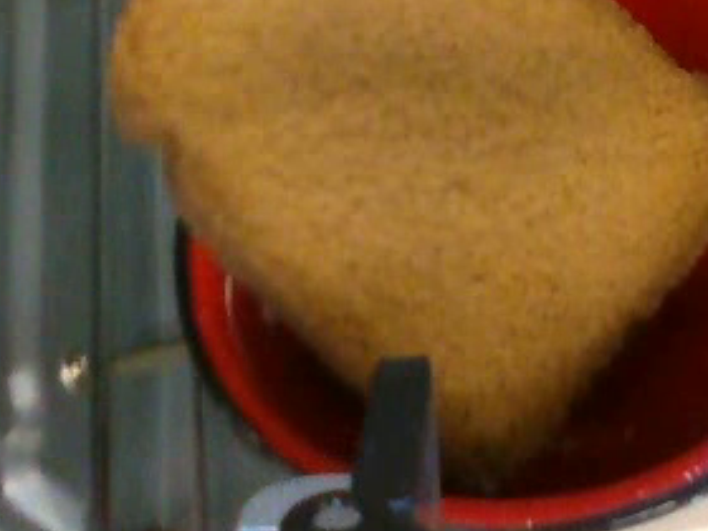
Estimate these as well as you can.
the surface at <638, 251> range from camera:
12.7 inches
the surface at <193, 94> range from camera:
12.7 inches
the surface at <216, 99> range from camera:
12.7 inches
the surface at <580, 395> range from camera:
12.7 inches
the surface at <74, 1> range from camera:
17.4 inches
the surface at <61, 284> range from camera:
15.1 inches
